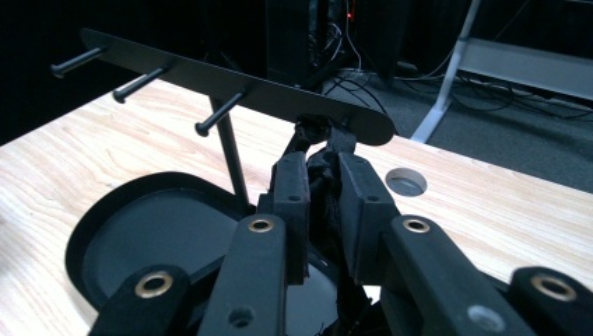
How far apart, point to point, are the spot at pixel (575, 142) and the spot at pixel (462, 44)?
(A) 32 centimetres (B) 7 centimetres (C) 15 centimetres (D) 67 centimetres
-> D
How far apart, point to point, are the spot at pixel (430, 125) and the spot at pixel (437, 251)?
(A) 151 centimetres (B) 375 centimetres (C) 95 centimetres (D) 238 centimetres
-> A
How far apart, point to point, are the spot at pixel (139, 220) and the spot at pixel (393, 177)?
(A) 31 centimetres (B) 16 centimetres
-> A
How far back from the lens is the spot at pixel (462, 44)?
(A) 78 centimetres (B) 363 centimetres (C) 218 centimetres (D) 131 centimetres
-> D
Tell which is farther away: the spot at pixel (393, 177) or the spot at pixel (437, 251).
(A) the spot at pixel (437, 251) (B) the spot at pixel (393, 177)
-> B
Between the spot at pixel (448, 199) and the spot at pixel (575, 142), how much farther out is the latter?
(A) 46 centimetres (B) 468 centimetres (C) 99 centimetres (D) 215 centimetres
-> C
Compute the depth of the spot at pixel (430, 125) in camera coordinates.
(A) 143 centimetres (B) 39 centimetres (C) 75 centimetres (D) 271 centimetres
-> A
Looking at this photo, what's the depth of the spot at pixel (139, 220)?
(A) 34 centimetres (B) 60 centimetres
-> A
